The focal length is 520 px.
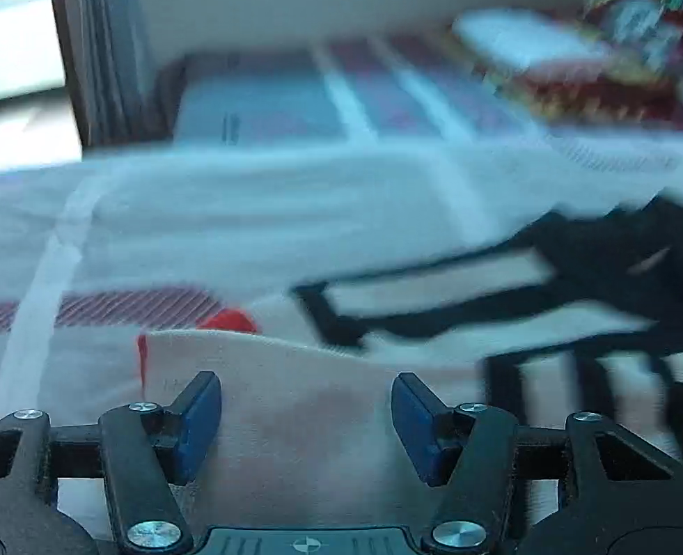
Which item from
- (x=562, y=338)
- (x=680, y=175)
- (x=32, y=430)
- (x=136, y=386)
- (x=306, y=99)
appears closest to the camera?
(x=32, y=430)

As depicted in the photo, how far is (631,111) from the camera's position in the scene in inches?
45.90

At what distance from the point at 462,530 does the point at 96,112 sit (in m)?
1.691

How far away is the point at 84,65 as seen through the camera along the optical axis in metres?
1.367

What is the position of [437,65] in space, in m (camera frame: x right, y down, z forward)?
(0.291, -0.624, 1.439)

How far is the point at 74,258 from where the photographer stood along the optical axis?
235 millimetres

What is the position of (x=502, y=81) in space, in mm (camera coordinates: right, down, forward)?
(412, -490, 1212)

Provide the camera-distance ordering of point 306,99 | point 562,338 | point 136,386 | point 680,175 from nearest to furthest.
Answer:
point 136,386, point 562,338, point 680,175, point 306,99

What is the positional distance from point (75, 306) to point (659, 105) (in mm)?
1450

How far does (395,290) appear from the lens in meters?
0.223

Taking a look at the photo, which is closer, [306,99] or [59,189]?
[59,189]

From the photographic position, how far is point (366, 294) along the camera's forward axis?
219mm

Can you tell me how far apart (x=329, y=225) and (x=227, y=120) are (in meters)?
0.904

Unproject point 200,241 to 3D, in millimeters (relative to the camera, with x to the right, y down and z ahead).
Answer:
(-69, -18, 249)

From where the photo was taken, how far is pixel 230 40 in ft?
5.063

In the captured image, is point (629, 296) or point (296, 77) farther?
point (296, 77)

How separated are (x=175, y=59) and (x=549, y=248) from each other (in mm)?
1597

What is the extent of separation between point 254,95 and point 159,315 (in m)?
1.111

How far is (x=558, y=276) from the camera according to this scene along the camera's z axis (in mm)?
231

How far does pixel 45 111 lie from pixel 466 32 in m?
2.234

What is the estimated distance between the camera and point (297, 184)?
0.292 meters

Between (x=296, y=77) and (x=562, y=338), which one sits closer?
(x=562, y=338)

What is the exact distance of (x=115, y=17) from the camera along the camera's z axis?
1312 mm
